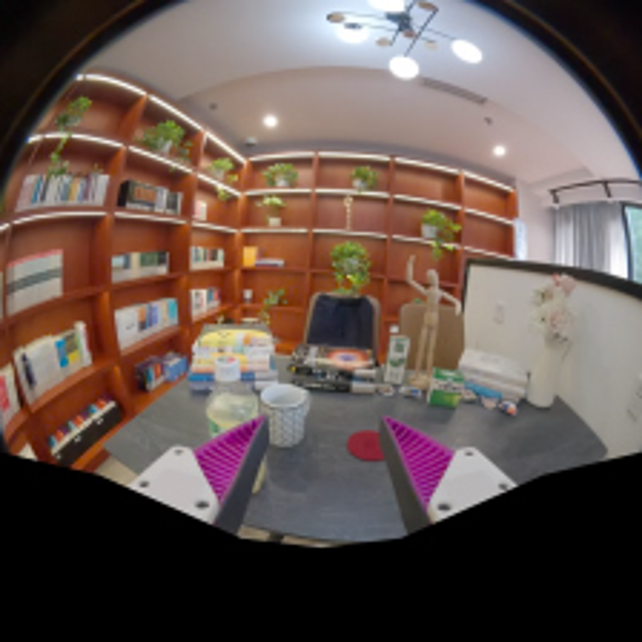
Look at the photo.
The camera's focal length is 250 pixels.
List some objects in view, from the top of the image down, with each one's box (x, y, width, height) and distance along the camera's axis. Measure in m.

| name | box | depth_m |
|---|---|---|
| wooden bookshelf | [0, 72, 519, 398] | 2.639 |
| green potted plant | [206, 158, 29, 23] | 1.982 |
| green potted plant | [261, 163, 37, 23] | 2.368 |
| green potted plant | [350, 166, 28, 26] | 2.304 |
| green potted plant | [258, 195, 29, 31] | 2.442 |
| green potted plant | [421, 209, 40, 52] | 2.196 |
| green potted plant | [330, 241, 40, 54] | 2.431 |
| green potted plant | [258, 289, 29, 38] | 2.775 |
| green box | [427, 367, 37, 40] | 0.540 |
| white patterned cup | [261, 384, 49, 63] | 0.415 |
| red round coaster | [347, 430, 37, 31] | 0.423 |

